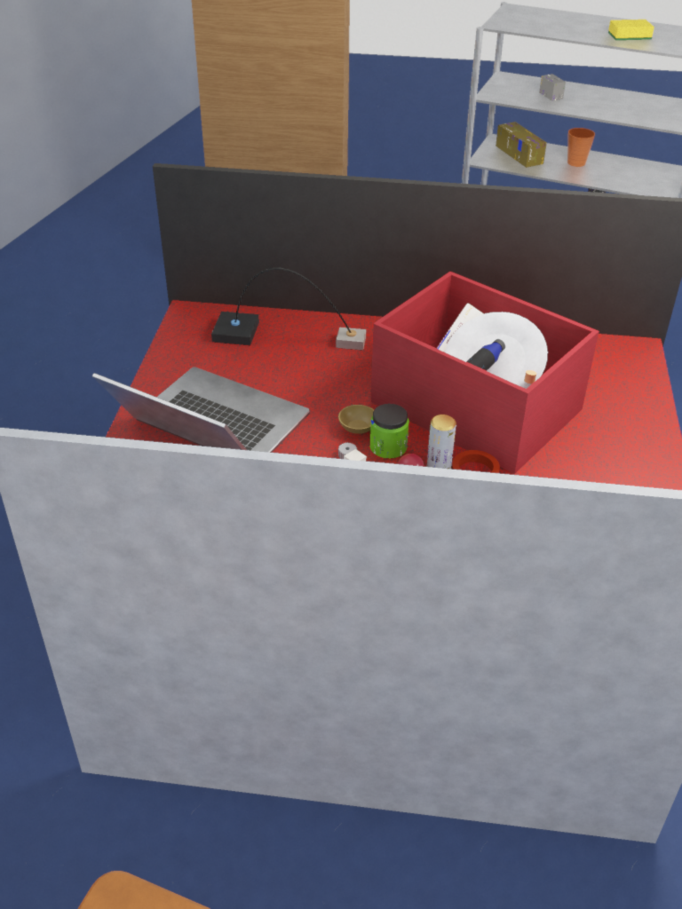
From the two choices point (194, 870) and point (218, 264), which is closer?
point (194, 870)

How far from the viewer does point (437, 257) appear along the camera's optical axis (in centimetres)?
249.0

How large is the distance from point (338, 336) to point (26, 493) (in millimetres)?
1014

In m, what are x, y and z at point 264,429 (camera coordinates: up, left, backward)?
(0.057, 0.174, -2.238)

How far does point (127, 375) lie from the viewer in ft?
11.528

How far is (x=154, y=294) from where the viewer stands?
393.4 cm

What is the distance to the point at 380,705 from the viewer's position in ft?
6.548

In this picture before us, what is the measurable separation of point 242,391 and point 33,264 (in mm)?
2147

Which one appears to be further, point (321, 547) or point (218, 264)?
point (218, 264)

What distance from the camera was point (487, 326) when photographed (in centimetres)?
224.8

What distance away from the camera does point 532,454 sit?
218.5 centimetres

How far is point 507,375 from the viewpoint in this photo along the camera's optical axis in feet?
7.195

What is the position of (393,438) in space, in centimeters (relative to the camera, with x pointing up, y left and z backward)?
(3.4, -11.5, -214.1)

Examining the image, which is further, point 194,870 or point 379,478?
point 194,870

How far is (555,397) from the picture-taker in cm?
214.5

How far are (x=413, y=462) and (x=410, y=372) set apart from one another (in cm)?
22.5

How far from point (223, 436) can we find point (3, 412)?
63.02 inches
